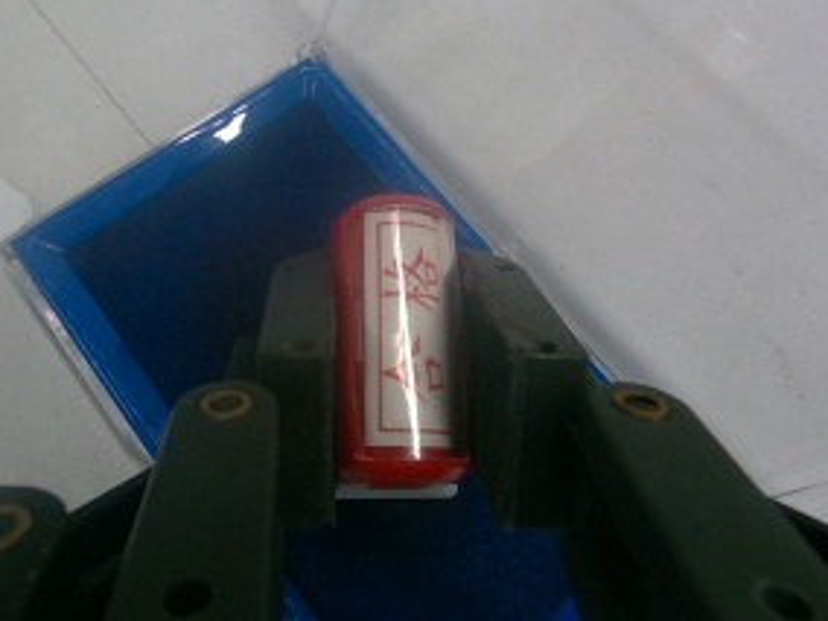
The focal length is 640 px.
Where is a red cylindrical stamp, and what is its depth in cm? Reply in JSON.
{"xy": [400, 424], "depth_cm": 8.3}
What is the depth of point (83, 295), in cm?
13.1
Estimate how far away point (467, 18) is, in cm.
18.2
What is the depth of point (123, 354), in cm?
12.8
